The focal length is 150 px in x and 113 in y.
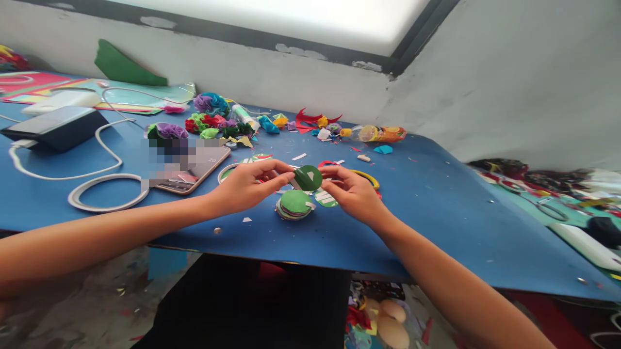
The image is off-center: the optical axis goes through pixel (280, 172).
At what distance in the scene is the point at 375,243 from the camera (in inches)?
9.22

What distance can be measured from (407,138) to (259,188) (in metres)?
0.66

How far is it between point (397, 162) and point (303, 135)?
282 mm

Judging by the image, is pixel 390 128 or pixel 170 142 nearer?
pixel 170 142

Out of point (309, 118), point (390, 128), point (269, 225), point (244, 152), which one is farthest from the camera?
point (309, 118)

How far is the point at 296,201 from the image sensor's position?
24.0 cm

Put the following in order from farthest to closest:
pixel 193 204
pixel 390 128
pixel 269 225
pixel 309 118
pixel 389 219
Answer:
pixel 309 118
pixel 390 128
pixel 269 225
pixel 389 219
pixel 193 204

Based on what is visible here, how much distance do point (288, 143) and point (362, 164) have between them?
0.21m

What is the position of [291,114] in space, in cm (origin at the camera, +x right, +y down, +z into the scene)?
(4.0, -28.1, 56.0)

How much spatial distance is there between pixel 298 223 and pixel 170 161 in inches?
13.66

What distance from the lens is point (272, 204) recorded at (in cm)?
26.7

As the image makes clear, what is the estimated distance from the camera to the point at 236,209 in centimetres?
17.6

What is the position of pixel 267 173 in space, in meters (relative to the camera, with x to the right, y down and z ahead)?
(-0.018, 0.001, 0.222)

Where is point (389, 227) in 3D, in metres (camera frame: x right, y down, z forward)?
(0.135, 0.089, 0.189)

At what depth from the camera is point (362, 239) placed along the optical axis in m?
0.24

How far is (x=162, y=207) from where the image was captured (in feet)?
0.54

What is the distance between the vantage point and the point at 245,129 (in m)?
0.36

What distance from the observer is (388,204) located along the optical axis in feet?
0.98

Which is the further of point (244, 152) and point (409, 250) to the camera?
point (244, 152)

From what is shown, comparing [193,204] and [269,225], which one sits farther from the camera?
[269,225]

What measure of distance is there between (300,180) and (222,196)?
0.326 feet

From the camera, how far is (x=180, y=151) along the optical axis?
1.235 ft

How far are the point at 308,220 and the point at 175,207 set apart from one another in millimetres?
192
